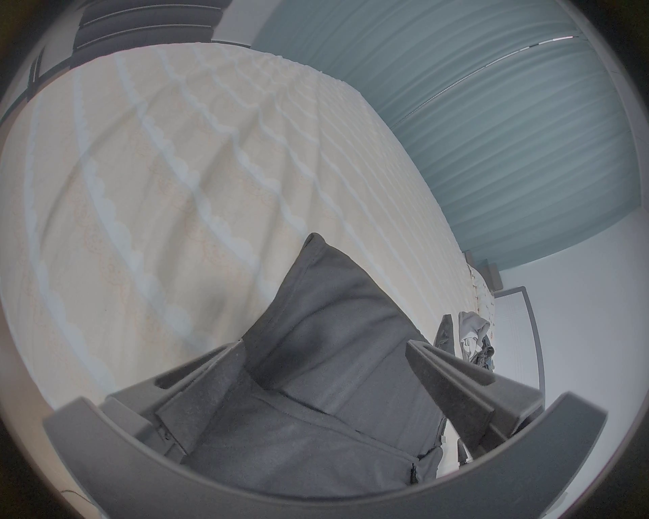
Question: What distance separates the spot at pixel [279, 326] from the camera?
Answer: 141mm.

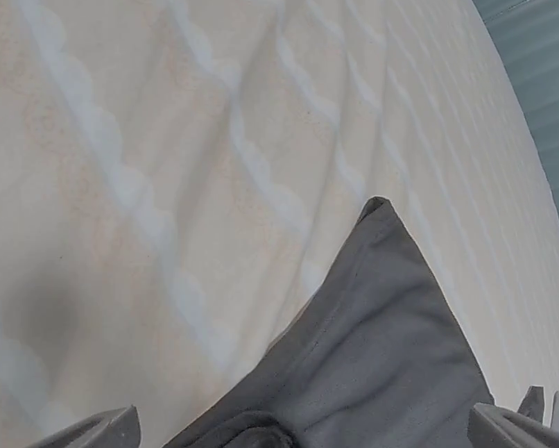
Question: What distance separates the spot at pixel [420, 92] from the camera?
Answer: 386mm.

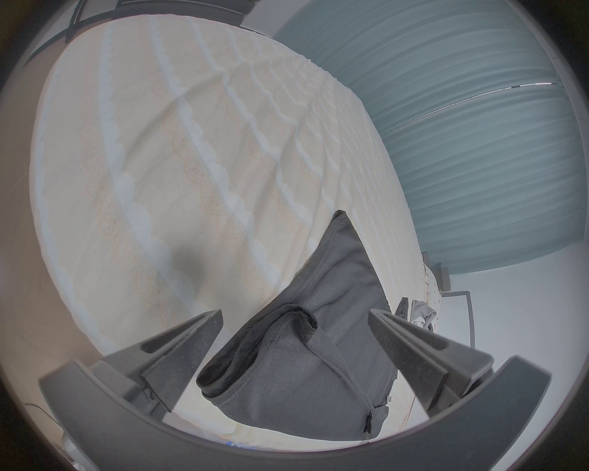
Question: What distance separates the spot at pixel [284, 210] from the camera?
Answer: 182mm.

